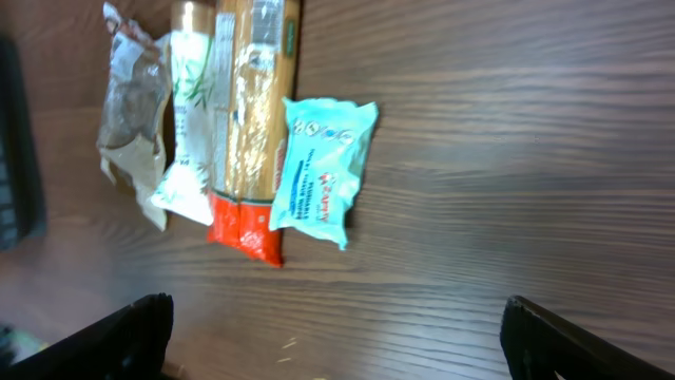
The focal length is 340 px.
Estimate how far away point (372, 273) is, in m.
0.304
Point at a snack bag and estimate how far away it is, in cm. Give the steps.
Location: (331, 125)
Edge pixels: (315, 236), (332, 99)
Size in the image = √((332 - 315)² + (236 - 99)²) = 138 px
Real size ≈ 11.9 cm
Distance = focal length · real size / size in the image = 340 · 11.9 / 138 = 29.3 cm
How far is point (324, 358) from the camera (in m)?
0.341
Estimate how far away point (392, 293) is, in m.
0.298
